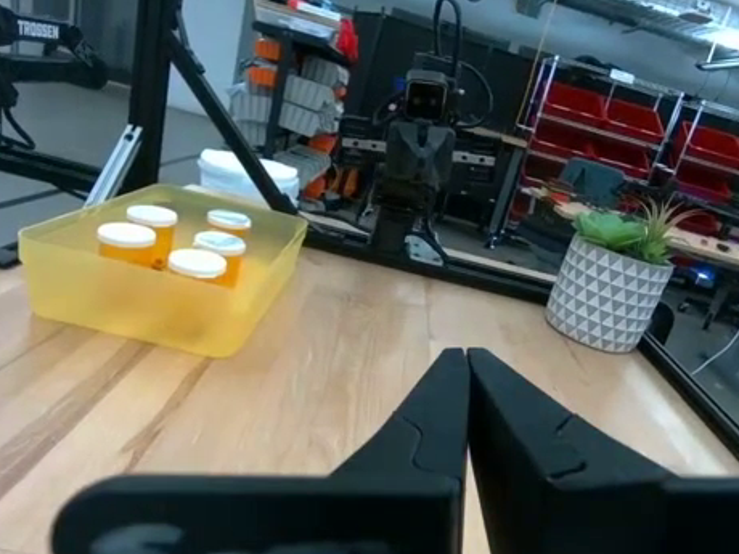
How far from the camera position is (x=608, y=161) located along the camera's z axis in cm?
411.7

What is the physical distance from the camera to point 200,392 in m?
0.390

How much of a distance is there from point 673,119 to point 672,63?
25.57 inches

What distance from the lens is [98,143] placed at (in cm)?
349.0

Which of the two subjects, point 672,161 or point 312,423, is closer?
point 312,423

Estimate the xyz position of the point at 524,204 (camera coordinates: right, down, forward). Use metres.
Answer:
(1.141, -0.529, 3.741)

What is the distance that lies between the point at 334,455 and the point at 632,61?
5.016 m

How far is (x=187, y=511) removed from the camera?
0.120 ft

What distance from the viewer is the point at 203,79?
2.291 feet

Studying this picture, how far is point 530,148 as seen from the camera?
4117mm

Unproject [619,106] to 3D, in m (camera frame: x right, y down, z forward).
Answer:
(2.037, -1.387, 4.077)

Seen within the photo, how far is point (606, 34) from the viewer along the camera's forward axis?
4319 mm

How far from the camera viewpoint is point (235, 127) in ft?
2.342

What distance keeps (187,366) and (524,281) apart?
543 millimetres

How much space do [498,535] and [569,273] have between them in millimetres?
628

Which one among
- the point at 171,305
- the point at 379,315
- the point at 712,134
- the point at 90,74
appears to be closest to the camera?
the point at 171,305

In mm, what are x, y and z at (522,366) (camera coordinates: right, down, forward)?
(166, 97, 548)

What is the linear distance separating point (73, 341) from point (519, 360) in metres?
0.421

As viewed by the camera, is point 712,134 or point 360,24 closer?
point 360,24

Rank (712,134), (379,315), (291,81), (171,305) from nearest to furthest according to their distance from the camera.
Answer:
(171,305) → (379,315) → (291,81) → (712,134)

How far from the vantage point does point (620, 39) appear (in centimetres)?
431.7

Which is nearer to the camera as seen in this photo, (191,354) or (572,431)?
(572,431)

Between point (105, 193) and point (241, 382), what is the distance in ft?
1.297
